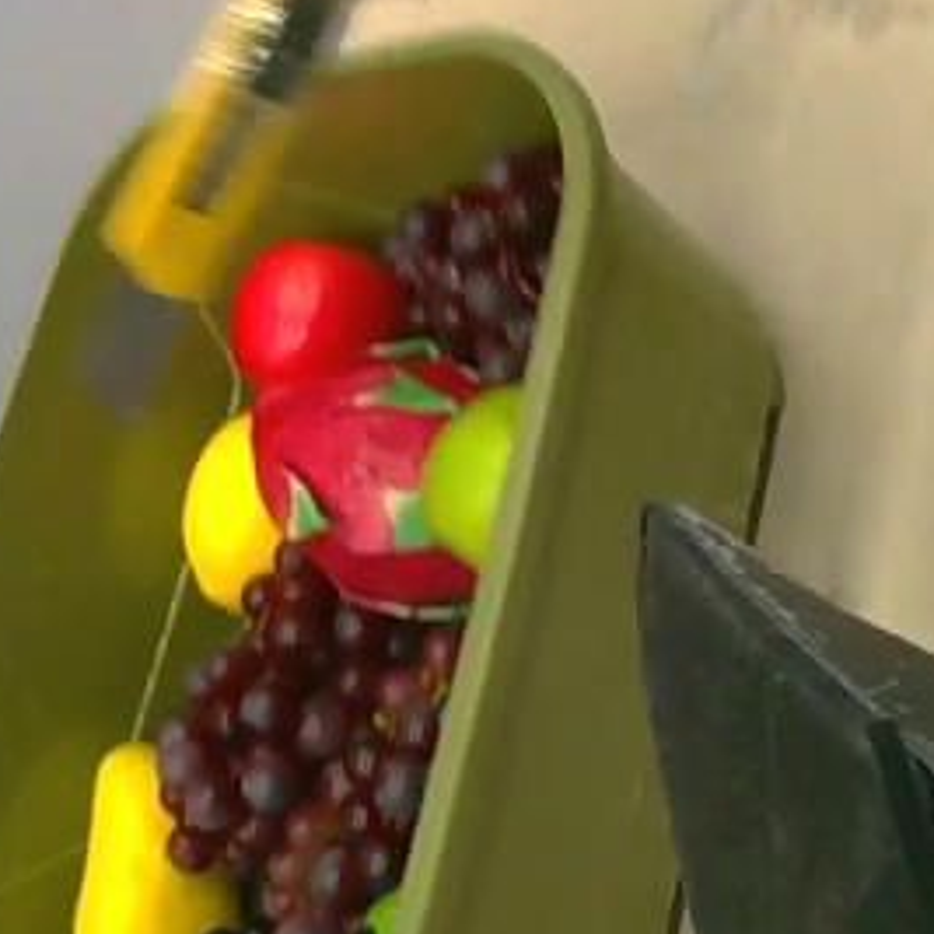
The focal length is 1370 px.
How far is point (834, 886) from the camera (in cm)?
8.9
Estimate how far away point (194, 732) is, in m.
0.507
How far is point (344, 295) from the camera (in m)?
0.568
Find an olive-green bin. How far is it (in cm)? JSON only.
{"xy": [536, 897], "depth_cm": 37.5}
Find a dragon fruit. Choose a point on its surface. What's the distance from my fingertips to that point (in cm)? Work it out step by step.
Where the fingertips would meet: pixel (286, 530), depth ≈ 14.8 cm
Dragon fruit: pixel (344, 442), depth ≈ 49.3 cm
Forward = object depth − fingertip depth = 49.3 − 14.8 = 34.5 cm
Right of the fingertips ≈ 0.2 cm
Down from the fingertips ≈ 2.5 cm
Distance = √(forward² + right² + down²) = √(34.5² + 0.2² + 2.5²) = 34.6 cm
